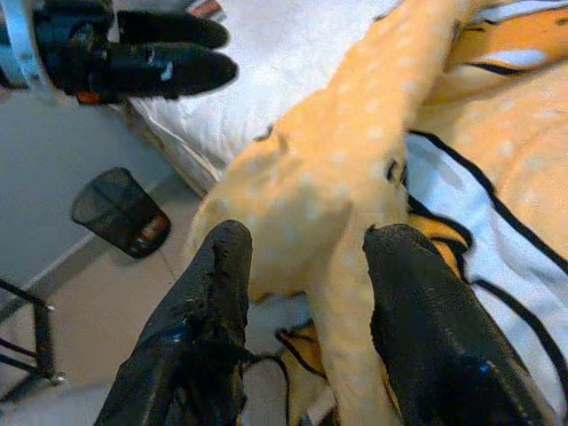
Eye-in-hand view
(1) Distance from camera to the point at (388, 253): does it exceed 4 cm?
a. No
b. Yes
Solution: b
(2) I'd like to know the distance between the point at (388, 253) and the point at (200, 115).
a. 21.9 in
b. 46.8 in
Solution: a
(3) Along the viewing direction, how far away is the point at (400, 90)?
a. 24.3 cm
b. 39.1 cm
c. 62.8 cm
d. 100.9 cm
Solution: a
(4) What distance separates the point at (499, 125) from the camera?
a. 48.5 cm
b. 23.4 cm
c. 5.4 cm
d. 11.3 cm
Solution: b
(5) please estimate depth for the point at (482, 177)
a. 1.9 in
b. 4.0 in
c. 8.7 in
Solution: c
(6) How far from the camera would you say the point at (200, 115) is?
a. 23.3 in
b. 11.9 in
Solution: a
